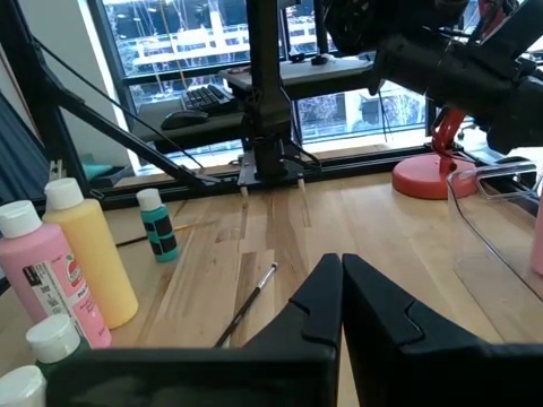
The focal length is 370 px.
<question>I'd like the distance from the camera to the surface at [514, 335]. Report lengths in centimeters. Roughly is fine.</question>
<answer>30 cm</answer>
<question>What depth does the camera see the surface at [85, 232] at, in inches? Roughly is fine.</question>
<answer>15 in</answer>
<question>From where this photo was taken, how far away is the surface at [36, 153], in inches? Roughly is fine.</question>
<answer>126 in</answer>
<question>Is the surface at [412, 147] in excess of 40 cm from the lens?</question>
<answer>yes</answer>
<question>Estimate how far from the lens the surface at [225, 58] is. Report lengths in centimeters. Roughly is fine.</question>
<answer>337 cm</answer>
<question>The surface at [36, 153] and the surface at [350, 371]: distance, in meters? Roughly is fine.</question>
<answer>3.54 m</answer>
